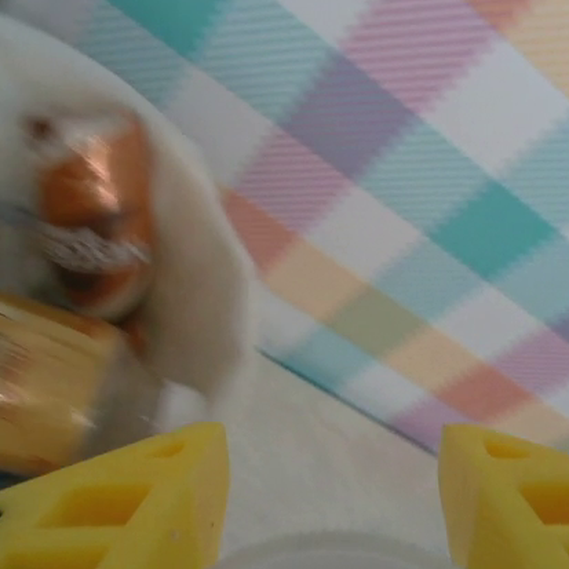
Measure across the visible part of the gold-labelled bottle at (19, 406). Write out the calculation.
Real size ≈ 6.1 cm
Opposite edges: (8, 471), (39, 303)
Size in the image = sqrt((39 - 8)^2 + (471 - 303)^2) = 171 px
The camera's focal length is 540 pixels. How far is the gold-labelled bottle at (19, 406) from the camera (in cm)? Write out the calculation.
Distance = focal length * real size / size in the image = 540 * 6.1 / 171 = 19.3 cm
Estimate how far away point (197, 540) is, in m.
0.073
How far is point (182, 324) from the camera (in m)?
0.311
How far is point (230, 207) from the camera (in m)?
0.538
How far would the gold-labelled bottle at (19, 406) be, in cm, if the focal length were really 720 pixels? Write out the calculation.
Distance = focal length * real size / size in the image = 720 * 6.1 / 171 = 25.7 cm
